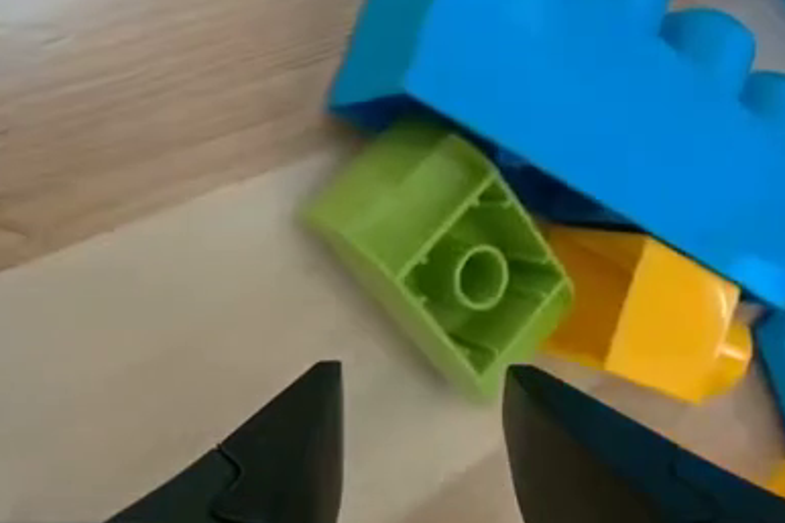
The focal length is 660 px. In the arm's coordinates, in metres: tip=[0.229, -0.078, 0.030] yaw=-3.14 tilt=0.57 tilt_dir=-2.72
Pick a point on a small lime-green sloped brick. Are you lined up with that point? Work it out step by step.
Small lime-green sloped brick: pixel (450, 275)
Spot straight below the gripper: (320, 344)
Gap right in the picture ~ 0.017 m
Gap up in the picture ~ 0.017 m
Picture right, in the arm's axes = (cos(yaw), sin(yaw)) = (cos(-3.14), sin(-3.14)) = (-1.000, -0.002)
Picture up, in the arm's axes = (-sin(yaw), cos(yaw)) = (0.002, -1.000)
Move = gap right * picture right + gap up * picture up = 0.017 * (-1.000, -0.002) + 0.017 * (0.002, -1.000) = (-0.017, -0.017) m
Target = tip + move = (0.229, -0.078) + (-0.017, -0.017) = (0.212, -0.095) m
Length of the move = sqrt((-0.017)**2 + (-0.017)**2) = 0.024 m
Lined up (within 0.02 m)? 0.024 >= 0.02, so no
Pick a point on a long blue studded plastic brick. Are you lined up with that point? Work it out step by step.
Long blue studded plastic brick: pixel (592, 88)
Spot straight below the gripper: (320, 344)
Gap right in the picture ~ 0.045 m
Gap up in the picture ~ 0.054 m
Picture right, in the arm's axes = (cos(yaw), sin(yaw)) = (cos(-3.14), sin(-3.14)) = (-1.000, -0.002)
Picture up, in the arm's axes = (-sin(yaw), cos(yaw)) = (0.002, -1.000)
Move = gap right * picture right + gap up * picture up = 0.045 * (-1.000, -0.002) + 0.054 * (0.002, -1.000) = (-0.045, -0.054) m
Target = tip + move = (0.229, -0.078) + (-0.045, -0.054) = (0.184, -0.132) m
Length of the move = sqrt((-0.045)**2 + (-0.054)**2) = 0.070 m
Lined up (within 0.02 m)? 0.070 >= 0.02, so no
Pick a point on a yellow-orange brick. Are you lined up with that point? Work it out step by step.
Yellow-orange brick: pixel (653, 324)
Spot straight below the gripper: (320, 344)
Gap right in the picture ~ 0.067 m
Gap up in the picture ~ 0.004 m
Picture right, in the arm's axes = (cos(yaw), sin(yaw)) = (cos(-3.14), sin(-3.14)) = (-1.000, -0.002)
Picture up, in the arm's axes = (-sin(yaw), cos(yaw)) = (0.002, -1.000)
Move = gap right * picture right + gap up * picture up = 0.067 * (-1.000, -0.002) + 0.004 * (0.002, -1.000) = (-0.067, -0.004) m
Target = tip + move = (0.229, -0.078) + (-0.067, -0.004) = (0.162, -0.082) m
Length of the move = sqrt((-0.067)**2 + (-0.004)**2) = 0.067 m
Lined up (within 0.02 m)? 0.067 >= 0.02, so no
